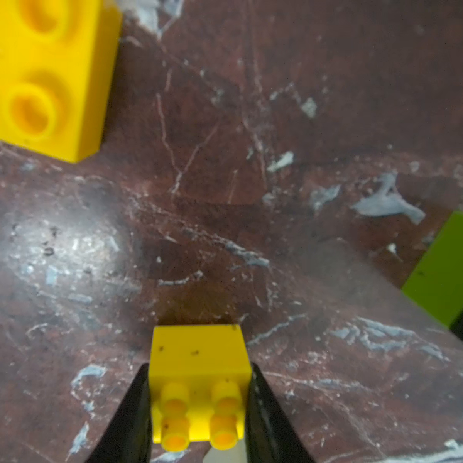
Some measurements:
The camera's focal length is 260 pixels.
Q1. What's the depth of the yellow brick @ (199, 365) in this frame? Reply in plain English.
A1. The camera is separated from the yellow brick @ (199, 365) by 8.2 cm.

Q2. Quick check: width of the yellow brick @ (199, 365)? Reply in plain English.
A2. To grasp the yellow brick @ (199, 365), the gripper must open about 3.1 cm.

